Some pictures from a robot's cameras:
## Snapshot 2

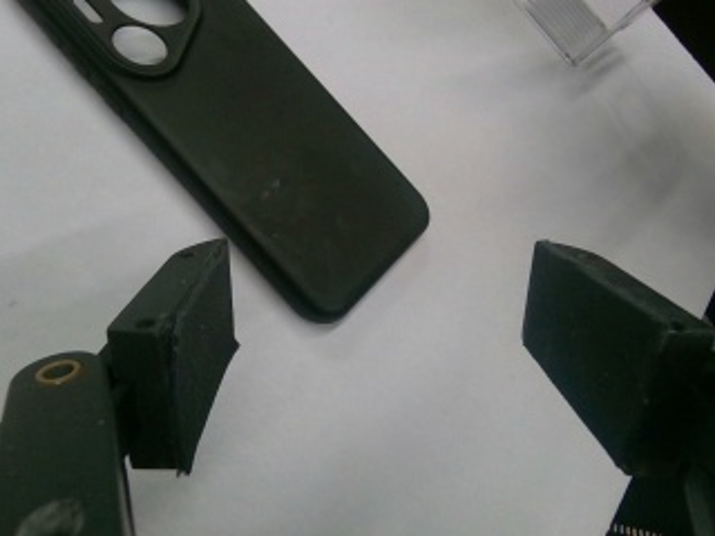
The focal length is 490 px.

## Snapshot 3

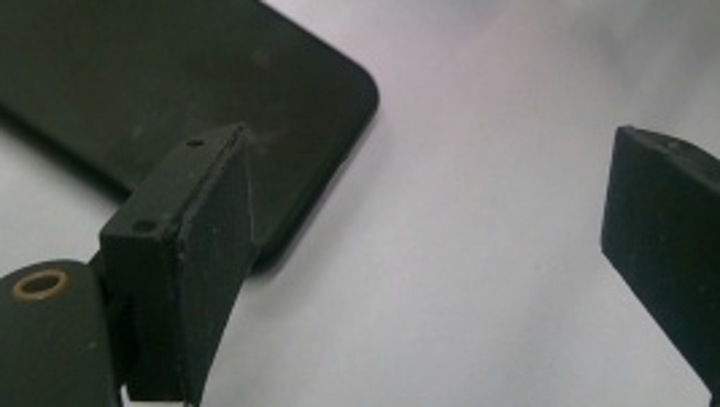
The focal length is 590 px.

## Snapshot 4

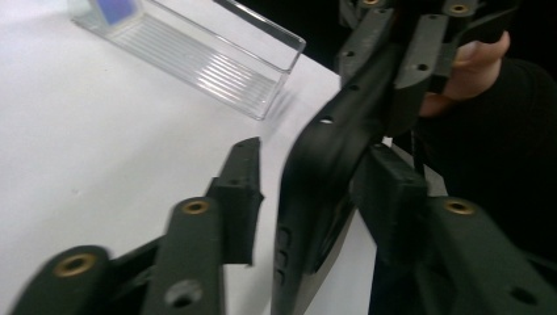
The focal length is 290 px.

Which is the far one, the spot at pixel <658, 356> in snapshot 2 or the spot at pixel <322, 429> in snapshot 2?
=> the spot at pixel <322, 429> in snapshot 2
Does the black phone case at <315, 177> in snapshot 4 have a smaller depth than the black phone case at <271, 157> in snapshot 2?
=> yes
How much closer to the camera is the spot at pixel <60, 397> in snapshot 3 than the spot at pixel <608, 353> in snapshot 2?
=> 3.3cm
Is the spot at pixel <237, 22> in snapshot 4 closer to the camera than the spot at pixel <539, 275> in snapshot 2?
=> no
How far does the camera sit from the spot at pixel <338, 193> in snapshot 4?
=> 8.3cm
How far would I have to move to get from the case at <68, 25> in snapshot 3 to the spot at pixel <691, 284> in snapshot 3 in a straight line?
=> 15.7cm
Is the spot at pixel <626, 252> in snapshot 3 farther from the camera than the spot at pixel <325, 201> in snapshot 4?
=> yes
